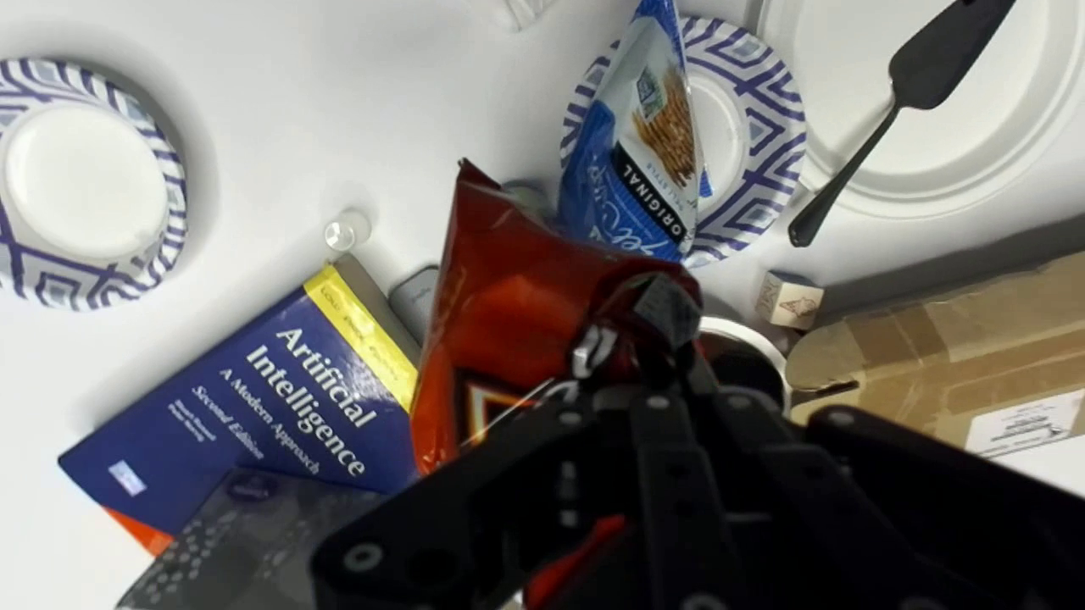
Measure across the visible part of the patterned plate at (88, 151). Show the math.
Real span: about 14.4 cm
Edges: (93, 73), (93, 308)
Span in the image = 308 - 73 = 235 px
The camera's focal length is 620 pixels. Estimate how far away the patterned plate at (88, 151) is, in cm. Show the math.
Distance = focal length * real span / span in the image = 620 * 14.4 / 235 = 38.0 cm
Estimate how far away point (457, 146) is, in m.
0.41
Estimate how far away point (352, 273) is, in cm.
40.8
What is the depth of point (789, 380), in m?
0.38
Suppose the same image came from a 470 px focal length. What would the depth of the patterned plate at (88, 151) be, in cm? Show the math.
Distance = focal length * real span / span in the image = 470 * 14.4 / 235 = 28.8 cm
